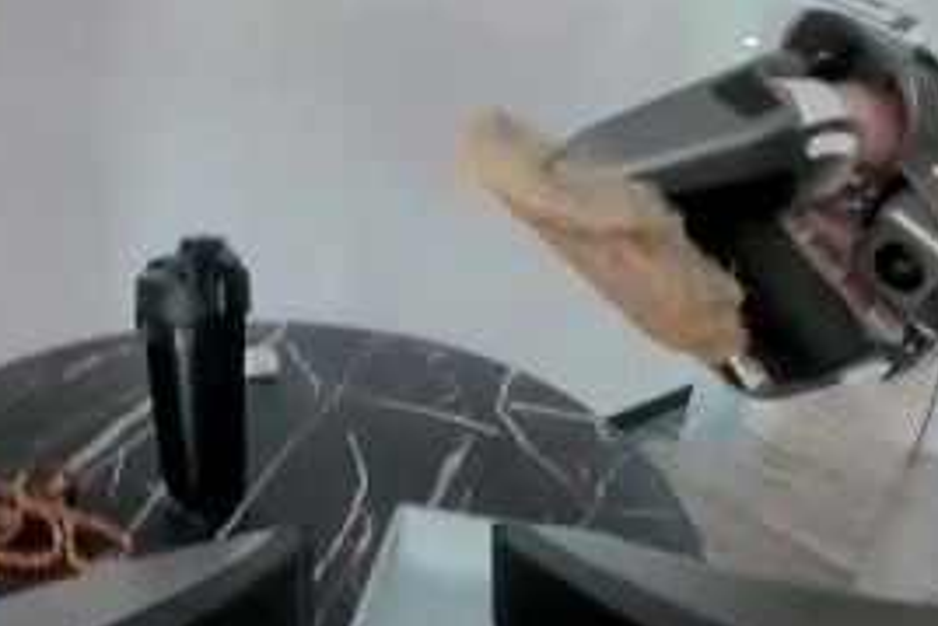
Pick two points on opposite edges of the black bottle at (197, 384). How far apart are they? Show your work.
True size ~ 7.5 cm
Opposite edges: (148, 384), (246, 384)
Size in pixels = 246 - 148 = 98 px
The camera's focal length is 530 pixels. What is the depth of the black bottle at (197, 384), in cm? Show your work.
Distance from the camera = focal length * true size / size in pixels = 530 * 7.5 / 98 = 40.6 cm
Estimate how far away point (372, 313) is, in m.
1.17
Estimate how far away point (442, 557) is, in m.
0.34
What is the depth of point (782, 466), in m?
1.50
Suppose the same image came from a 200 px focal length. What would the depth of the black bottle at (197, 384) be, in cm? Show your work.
Distance from the camera = focal length * true size / size in pixels = 200 * 7.5 / 98 = 15.3 cm
